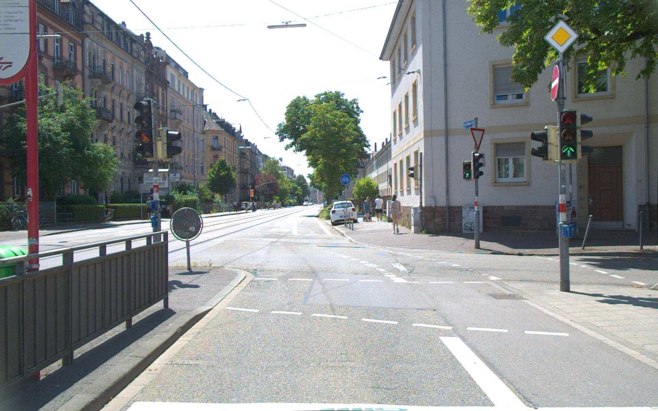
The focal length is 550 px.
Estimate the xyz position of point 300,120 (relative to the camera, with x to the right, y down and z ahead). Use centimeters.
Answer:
(-371, -862, 6078)

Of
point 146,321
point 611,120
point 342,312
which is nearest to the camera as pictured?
point 146,321

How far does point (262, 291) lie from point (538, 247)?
11.1 metres

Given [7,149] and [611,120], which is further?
[7,149]

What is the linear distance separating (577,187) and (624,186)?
1672 millimetres

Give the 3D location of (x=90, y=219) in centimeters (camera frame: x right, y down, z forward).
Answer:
(-1736, 115, 3940)

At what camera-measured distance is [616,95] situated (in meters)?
20.5

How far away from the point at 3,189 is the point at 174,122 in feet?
132

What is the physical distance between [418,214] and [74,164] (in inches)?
916

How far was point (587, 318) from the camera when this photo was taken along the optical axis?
7.48 meters

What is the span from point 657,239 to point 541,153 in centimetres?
996

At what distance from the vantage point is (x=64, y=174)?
1362 inches

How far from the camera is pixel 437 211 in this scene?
23.1 m

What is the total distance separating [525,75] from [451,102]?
696cm

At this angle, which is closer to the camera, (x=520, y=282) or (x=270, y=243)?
(x=520, y=282)

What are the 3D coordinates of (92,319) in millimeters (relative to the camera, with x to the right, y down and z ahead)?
(-2264, 1042, 5181)

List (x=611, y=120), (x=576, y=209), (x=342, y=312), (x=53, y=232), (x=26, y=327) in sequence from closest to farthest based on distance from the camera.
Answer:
1. (x=26, y=327)
2. (x=342, y=312)
3. (x=576, y=209)
4. (x=611, y=120)
5. (x=53, y=232)

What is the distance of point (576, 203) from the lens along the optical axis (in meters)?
19.0

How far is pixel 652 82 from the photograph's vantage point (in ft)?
65.3

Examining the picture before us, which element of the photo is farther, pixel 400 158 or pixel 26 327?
pixel 400 158

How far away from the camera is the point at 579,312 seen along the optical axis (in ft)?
26.1

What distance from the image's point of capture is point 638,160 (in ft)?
66.0

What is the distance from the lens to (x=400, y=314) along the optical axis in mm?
7835
